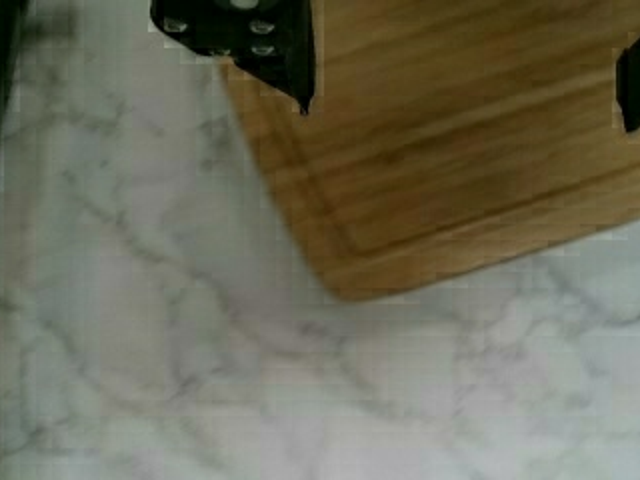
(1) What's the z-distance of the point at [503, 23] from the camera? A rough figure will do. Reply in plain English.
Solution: Looking through the camera, the point at [503, 23] is about 0.32 meters away.
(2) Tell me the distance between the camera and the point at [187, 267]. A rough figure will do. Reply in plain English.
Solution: From the viewpoint of this photo, the point at [187, 267] is 0.33 meters away.
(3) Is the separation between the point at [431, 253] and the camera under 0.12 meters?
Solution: No.
